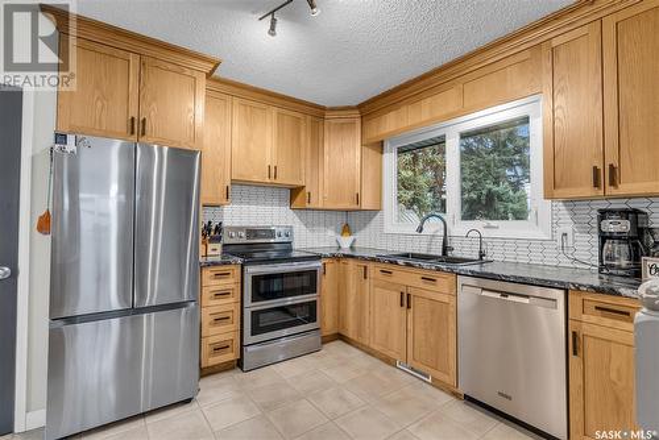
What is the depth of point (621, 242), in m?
1.886
